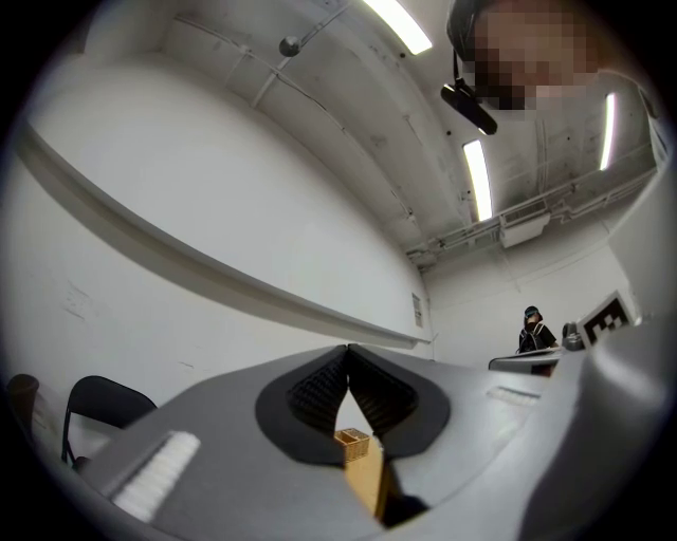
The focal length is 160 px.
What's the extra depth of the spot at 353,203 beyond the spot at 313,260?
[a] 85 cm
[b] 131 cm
[a] 85 cm
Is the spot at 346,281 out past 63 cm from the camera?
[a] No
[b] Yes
[b] Yes
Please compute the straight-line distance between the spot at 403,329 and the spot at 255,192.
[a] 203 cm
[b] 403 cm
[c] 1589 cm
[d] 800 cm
[a] 203 cm
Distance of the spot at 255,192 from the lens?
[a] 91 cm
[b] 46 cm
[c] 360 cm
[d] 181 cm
[a] 91 cm
